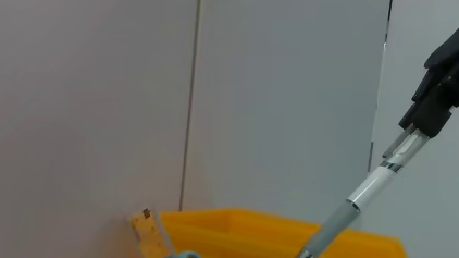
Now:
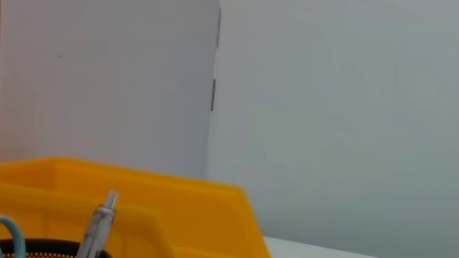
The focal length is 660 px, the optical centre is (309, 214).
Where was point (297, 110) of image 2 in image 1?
[454, 170]
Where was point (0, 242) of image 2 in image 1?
out of view
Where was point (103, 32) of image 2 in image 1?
[277, 97]
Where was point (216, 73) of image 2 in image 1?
[375, 135]
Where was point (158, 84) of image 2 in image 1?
[322, 145]
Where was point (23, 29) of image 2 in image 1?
[211, 95]
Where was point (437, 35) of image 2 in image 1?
out of view
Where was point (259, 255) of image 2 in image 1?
out of view
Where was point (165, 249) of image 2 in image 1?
out of view
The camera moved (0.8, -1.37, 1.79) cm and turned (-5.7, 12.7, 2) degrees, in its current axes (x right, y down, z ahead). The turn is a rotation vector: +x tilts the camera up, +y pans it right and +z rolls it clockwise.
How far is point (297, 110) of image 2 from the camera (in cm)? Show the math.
In image 1: (454, 170)
Lens distortion: small
With the camera's turn undone = (454, 170) rotated by (5.7, -12.7, -2) degrees = (303, 102)
Parallax in y = 102 - 110 = -8 px, too small to triangulate
Estimated depth ~ 91.9 cm
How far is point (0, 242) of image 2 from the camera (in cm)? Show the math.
In image 1: out of view, so can't triangulate
Estimated depth ~ 38.4 cm
